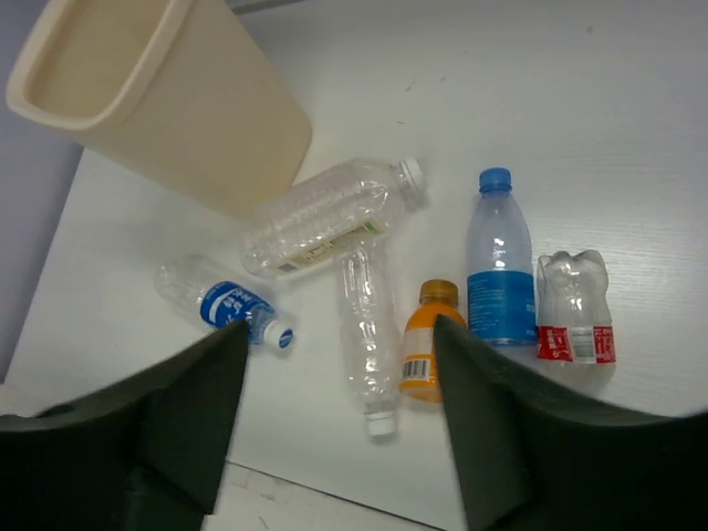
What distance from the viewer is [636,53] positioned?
18.60 inches

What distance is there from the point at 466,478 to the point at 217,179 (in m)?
0.459

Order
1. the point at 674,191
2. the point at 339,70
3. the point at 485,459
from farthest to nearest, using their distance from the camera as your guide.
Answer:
the point at 339,70
the point at 674,191
the point at 485,459

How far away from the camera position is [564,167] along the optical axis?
0.467 meters

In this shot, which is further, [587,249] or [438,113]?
[438,113]

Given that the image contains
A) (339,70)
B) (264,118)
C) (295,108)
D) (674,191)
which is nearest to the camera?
(674,191)

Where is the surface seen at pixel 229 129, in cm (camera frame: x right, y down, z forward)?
(-13.6, -14.9, 46.7)

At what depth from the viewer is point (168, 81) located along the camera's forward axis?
38.6 cm

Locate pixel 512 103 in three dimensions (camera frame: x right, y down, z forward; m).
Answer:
(0.184, -0.194, 0.511)

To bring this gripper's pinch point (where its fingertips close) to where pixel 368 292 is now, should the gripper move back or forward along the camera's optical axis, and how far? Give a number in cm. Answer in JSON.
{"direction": "forward", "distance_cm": 30.9}

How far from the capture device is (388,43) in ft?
1.990

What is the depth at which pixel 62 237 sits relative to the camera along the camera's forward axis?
0.777 metres

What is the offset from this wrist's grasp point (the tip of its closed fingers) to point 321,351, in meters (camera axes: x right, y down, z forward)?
(-0.036, 0.079, 0.371)

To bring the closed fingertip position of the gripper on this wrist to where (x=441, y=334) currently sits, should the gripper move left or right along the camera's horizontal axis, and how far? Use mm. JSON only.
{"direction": "right", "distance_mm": 31}

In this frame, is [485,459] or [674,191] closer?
[485,459]

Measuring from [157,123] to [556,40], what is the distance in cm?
45.6

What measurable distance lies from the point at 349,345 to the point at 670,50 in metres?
0.464

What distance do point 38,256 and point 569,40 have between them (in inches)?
35.80

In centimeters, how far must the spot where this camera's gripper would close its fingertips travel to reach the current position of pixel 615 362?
31.5

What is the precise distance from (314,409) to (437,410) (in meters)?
0.143

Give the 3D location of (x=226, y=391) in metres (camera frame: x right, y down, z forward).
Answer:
(-0.036, 0.034, 0.121)

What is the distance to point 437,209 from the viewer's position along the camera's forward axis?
51.0 centimetres

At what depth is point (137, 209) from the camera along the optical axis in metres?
0.717

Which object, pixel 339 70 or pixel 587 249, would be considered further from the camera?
pixel 339 70

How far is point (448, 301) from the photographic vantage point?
44.1 centimetres

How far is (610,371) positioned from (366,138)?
38.8 cm

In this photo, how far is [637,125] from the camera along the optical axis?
0.451 m
